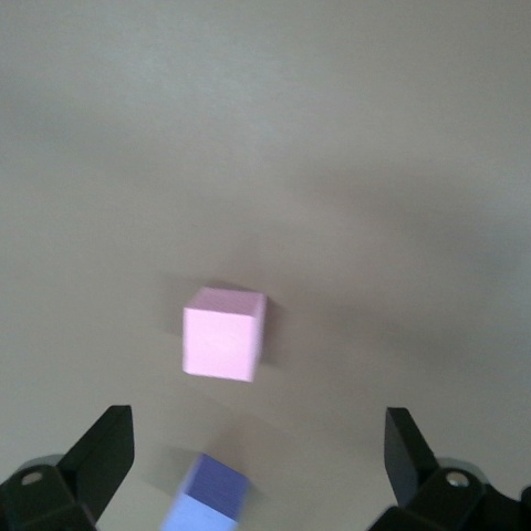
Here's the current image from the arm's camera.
- the purple cube located at (x=209, y=498) forward distance from tips along the gripper's axis (cm): 25.6
- fingertip plane to the pink block (cm): 20.6
- sideways move to the pink block (cm): left by 4.3
